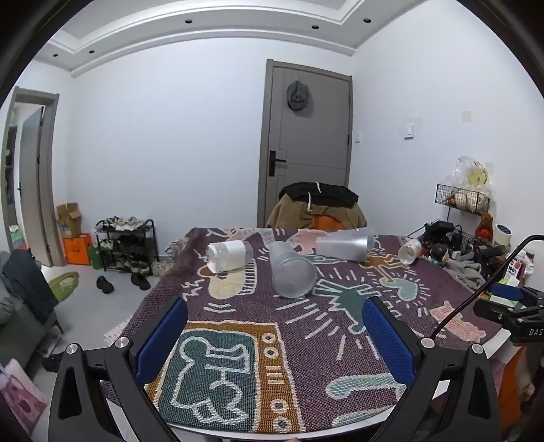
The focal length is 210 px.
**Question:** Looking at this photo, what's the depth of point (227, 118)? Answer in a sentence.
**Answer:** From where the picture was taken, point (227, 118) is about 5 ft away.

**Question:** How far away from the viewer does point (224, 137) sit? Answer in a sentence.
**Answer:** The scene depth at point (224, 137) is 6 ft.

**Question:** the depth at point (167, 71)? Answer in a sentence.
**Answer:** In camera coordinates, point (167, 71) has a depth of 4 ft.

**Question:** Order point (406, 351) and point (393, 108) by distance to the camera: which is closest? Answer in a sentence.
**Answer:** Between point (406, 351) and point (393, 108), the one closer to the camera is point (406, 351).

**Question:** Depth reading at point (118, 157)? Answer in a sentence.
**Answer:** In this image, the depth of point (118, 157) is roughly 5 ft.

**Question:** Estimate how far from the lens point (154, 87) is. Answer in a sentence.
**Answer:** From the look of it, point (154, 87) is 4 ft from the camera.

